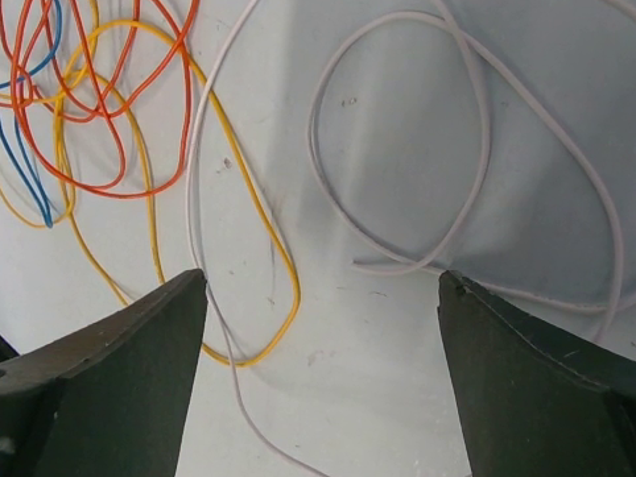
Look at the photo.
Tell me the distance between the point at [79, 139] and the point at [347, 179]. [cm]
~15.6 cm.
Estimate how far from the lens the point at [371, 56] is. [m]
~0.141 m.
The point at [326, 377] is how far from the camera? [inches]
~7.8 in.
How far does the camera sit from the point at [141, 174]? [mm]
~226 mm.
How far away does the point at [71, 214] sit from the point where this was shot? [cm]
~28.0 cm.
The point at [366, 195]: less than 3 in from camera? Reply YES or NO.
NO.
